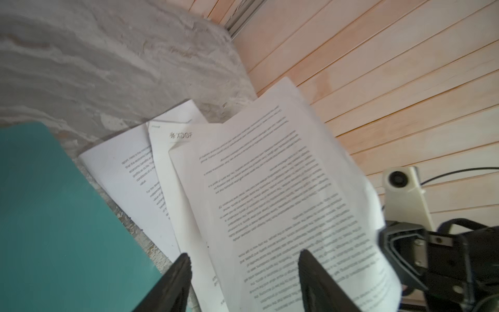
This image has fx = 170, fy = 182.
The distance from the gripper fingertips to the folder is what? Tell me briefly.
I'd put it at 190 millimeters.
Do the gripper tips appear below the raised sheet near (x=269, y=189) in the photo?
Yes.
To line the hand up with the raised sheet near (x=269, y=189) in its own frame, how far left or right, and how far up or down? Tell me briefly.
Move 34 millimeters to the right and 41 millimeters down.
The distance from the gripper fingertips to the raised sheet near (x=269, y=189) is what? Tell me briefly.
I'd put it at 131 millimeters.
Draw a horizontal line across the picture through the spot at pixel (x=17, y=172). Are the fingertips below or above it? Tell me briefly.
The fingertips appear below the spot at pixel (x=17, y=172) in the picture.
